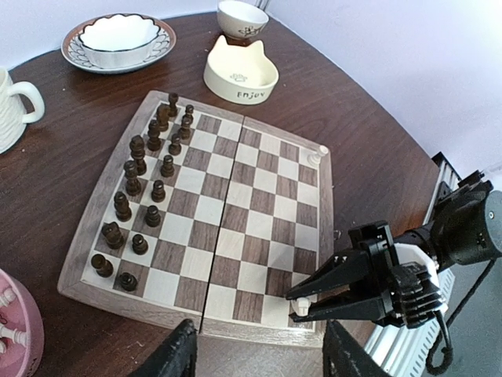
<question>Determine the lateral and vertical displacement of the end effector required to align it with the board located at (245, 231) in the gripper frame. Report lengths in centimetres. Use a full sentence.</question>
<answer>The alignment correction needed for the board located at (245, 231) in the tool frame is 1.7 cm to the left and 6.5 cm down.</answer>
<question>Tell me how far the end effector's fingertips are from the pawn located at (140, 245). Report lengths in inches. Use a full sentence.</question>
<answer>The straight-line distance between the gripper tips and the pawn located at (140, 245) is 6.6 in.</answer>
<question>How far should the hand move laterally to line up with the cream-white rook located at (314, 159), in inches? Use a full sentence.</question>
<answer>The off-center distance of the cream-white rook located at (314, 159) from the gripper centerline is 3.0 in to the right.</answer>
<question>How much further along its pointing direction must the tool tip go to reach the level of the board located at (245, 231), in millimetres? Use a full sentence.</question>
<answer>For the fingertips to be even with the board located at (245, 231), the arm must advance 181 mm.</answer>
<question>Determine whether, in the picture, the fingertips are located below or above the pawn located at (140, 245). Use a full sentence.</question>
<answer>The fingertips appear below the pawn located at (140, 245) in the picture.</answer>
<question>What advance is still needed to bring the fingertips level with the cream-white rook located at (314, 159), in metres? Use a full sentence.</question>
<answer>To be level with the cream-white rook located at (314, 159), the gripper must still advance 0.295 m.</answer>
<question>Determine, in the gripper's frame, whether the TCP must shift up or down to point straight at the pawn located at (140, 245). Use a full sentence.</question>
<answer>In the gripper frame, the vertical direction toward the pawn located at (140, 245) is down.</answer>
